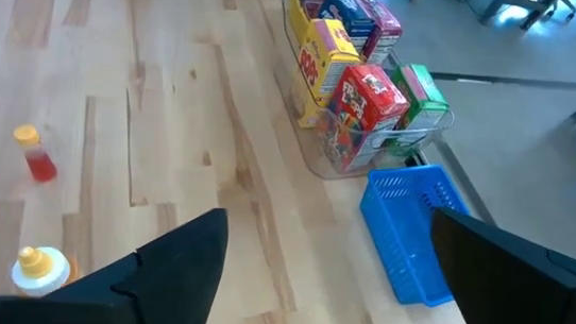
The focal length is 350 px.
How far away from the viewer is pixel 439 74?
2.324 meters

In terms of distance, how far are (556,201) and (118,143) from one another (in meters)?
2.290

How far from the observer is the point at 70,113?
0.401 meters

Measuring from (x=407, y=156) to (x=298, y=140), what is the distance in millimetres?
150

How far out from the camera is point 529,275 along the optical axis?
6.5cm

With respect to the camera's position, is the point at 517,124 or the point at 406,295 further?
the point at 517,124

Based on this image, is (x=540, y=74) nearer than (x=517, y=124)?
No

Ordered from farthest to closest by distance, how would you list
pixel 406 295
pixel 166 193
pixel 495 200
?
pixel 495 200, pixel 166 193, pixel 406 295

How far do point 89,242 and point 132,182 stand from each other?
0.073 metres

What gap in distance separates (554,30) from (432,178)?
13.288 feet

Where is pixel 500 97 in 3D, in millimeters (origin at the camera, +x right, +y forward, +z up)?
(1497, 2368, 458)

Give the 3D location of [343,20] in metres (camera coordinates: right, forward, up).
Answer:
(0.074, 0.455, 0.186)

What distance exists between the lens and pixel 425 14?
2819 mm

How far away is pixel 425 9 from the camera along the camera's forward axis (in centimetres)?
287.5

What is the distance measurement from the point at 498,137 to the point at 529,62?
48.38 inches

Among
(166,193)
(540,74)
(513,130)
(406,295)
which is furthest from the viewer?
(540,74)

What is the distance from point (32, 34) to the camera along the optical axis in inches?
17.85

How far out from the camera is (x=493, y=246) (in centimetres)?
7.6

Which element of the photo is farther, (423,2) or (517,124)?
(423,2)

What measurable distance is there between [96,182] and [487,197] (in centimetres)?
187.3

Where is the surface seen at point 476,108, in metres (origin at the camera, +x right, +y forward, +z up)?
(1.237, 2.209, 0.349)

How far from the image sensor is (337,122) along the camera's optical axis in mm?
417

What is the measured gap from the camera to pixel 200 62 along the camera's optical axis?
1.665 ft
